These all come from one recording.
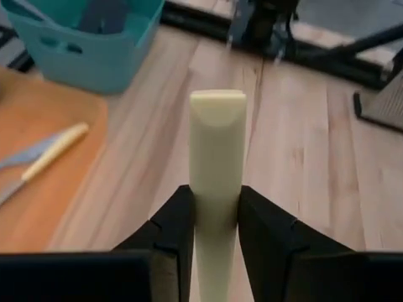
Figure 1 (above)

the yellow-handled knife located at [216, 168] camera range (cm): 9.2
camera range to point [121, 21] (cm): 43.8
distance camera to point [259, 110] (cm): 48.9
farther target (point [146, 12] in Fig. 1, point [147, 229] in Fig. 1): point [146, 12] in Fig. 1
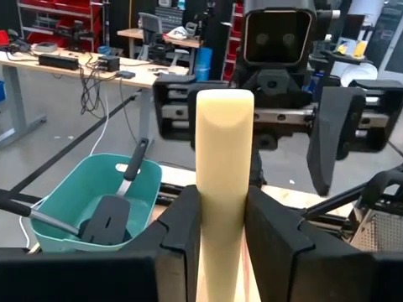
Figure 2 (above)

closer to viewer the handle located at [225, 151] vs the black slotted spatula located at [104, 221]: handle
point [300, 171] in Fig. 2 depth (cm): 274.1
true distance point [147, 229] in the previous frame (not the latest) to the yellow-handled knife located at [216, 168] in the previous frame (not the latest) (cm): 3.3
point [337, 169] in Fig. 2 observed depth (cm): 283.6
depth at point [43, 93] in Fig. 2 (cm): 347.1
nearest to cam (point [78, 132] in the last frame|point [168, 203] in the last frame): point [168, 203] in the last frame
